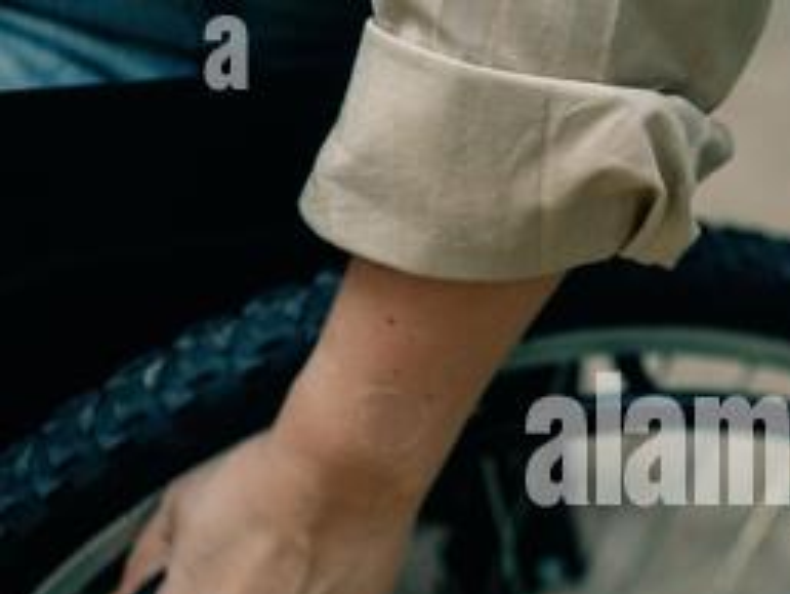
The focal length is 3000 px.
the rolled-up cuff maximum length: 13 centimeters
